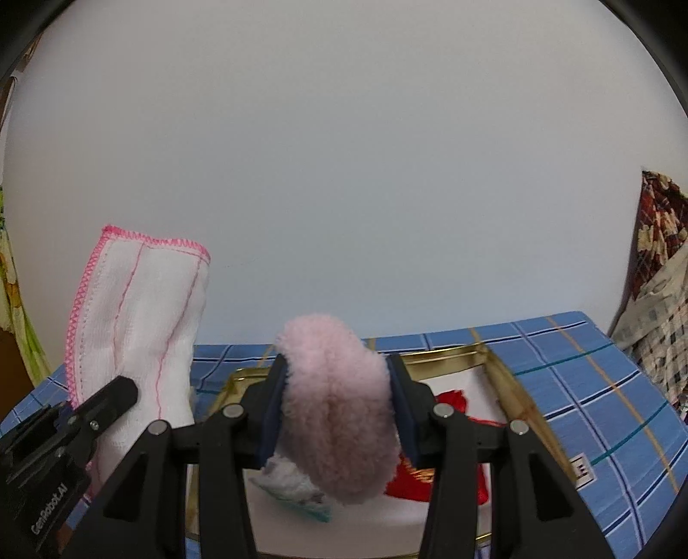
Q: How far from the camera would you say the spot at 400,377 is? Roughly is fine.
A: 10 cm.
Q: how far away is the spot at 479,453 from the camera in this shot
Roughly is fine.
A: 6 cm.
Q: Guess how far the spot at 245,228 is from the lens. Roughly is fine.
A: 35 cm.
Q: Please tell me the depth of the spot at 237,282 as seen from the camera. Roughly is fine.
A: 38 cm.
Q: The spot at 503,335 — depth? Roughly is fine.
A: 32 cm.
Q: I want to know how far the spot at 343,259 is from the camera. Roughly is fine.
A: 35 cm.
